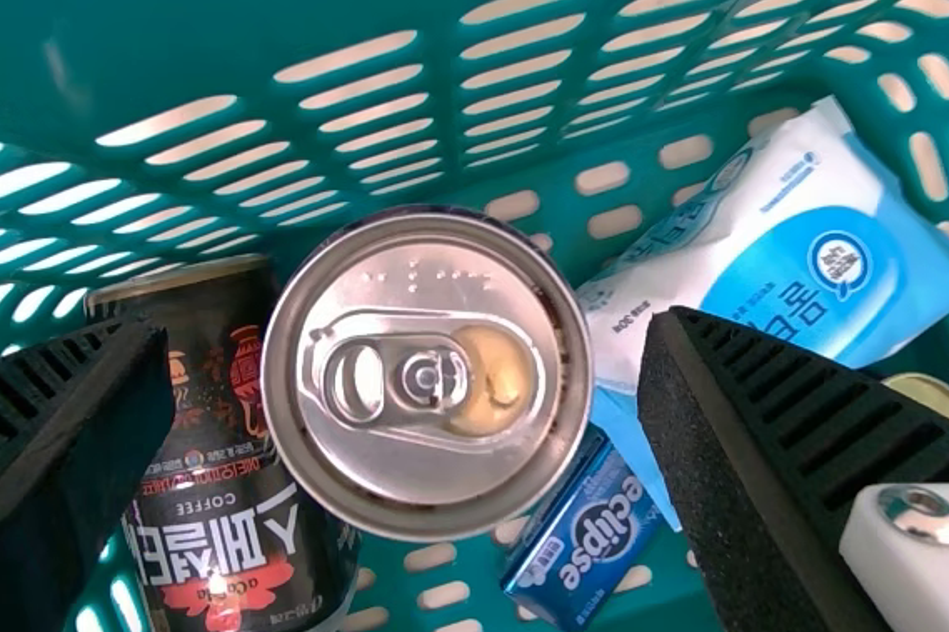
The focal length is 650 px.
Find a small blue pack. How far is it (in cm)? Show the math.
Pixel: (589, 529)
Edges: (535, 614), (629, 469)
Size in the image = √((629 - 535)² + (614 - 469)²) = 173 px
Real size ≈ 6.7 cm
Distance from the camera = focal length × real size / size in the image = 650 × 6.7 / 173 = 25.2 cm
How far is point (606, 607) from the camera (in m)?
0.27
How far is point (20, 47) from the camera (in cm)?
7.7
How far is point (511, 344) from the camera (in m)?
0.11
